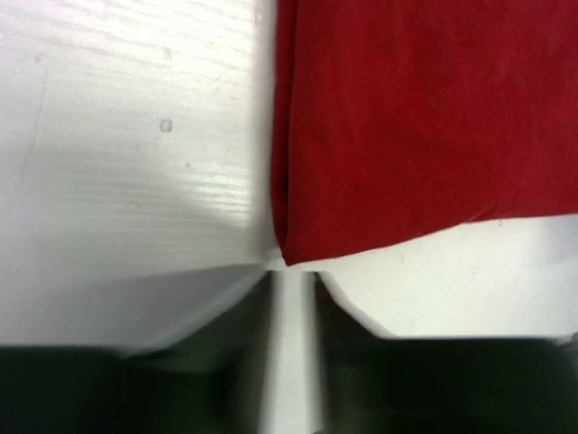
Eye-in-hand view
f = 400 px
the t-shirt at pixel (438, 117) camera depth	6.7 inches
the surface at (456, 191) camera depth	7.5 inches
the surface at (168, 369) camera depth	1.3 inches
the surface at (407, 139) camera depth	6.5 inches
